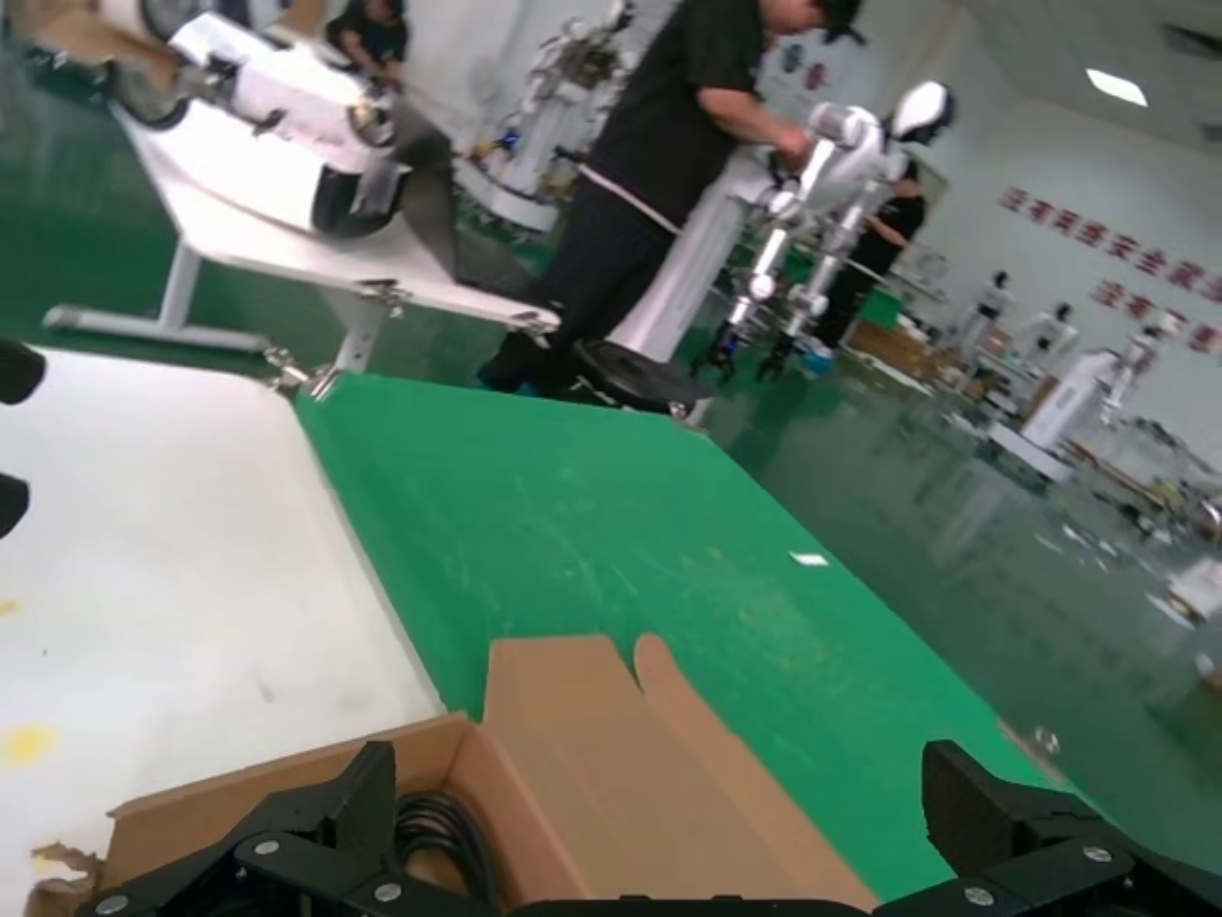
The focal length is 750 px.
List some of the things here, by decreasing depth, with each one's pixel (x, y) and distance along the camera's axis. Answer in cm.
brown cardboard box: [911, 356], 553.3 cm
white humanoid robot: [995, 300], 530.1 cm
brown cardboard box: [997, 342], 528.2 cm
white humanoid robot: [1039, 344], 515.4 cm
white humanoid robot: [575, 79], 487.8 cm
white humanoid robot: [1098, 384], 486.4 cm
white humanoid robot: [858, 155], 226.1 cm
white table: [207, 226], 95.5 cm
white table: [186, 595], 46.0 cm
brown cardboard box: [587, 778], 42.8 cm
coiled black cable: [428, 820], 39.1 cm

